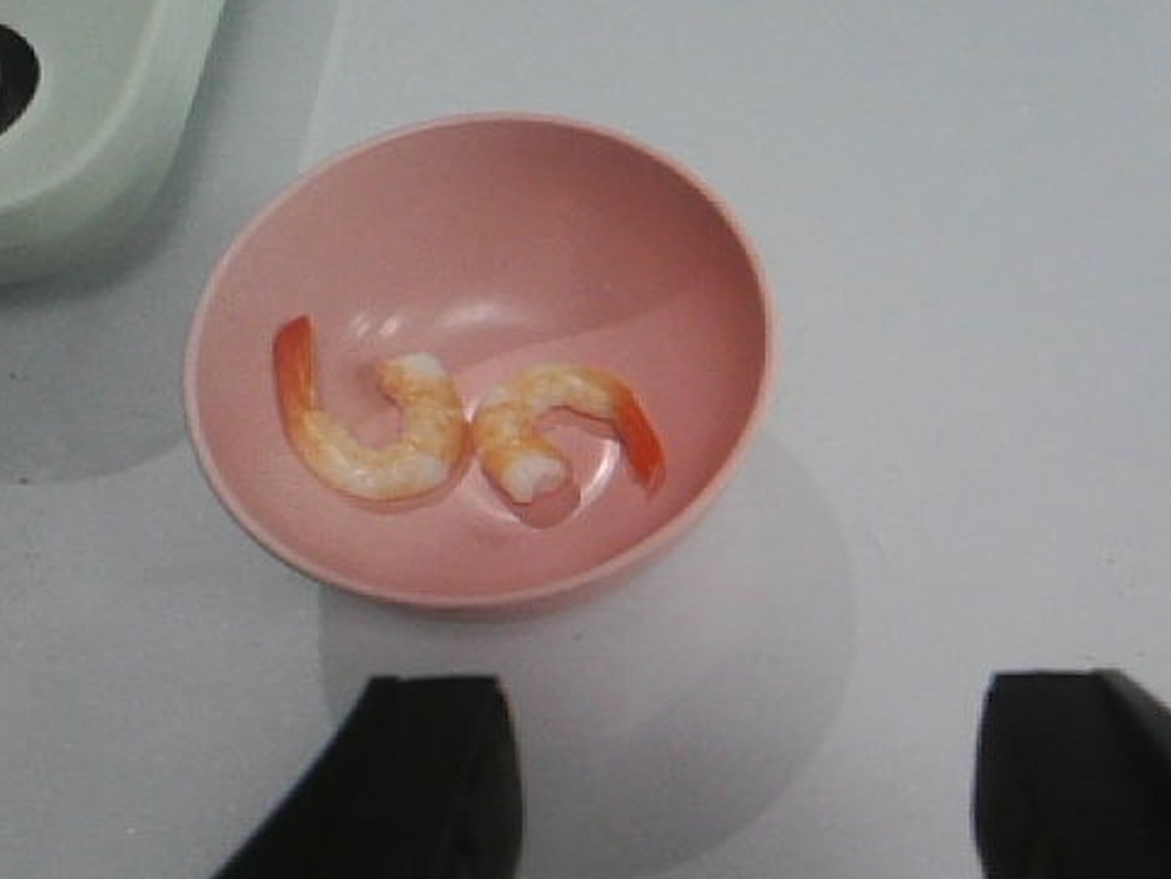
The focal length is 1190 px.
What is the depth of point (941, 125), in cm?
38.9
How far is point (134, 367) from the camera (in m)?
0.34
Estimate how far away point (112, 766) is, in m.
0.29
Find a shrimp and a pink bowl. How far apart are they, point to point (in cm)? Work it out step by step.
Shrimp: pixel (399, 469), depth: about 30.9 cm
Pink bowl: pixel (496, 244), depth: about 32.7 cm
Gap across the image: about 6.5 cm
Depth gap = 32.7 - 30.9 = 1.8 cm
Total distance = sqrt(gap across the image^2 + depth gap^2) = sqrt(6.5^2 + 1.8^2) = 6.7 cm
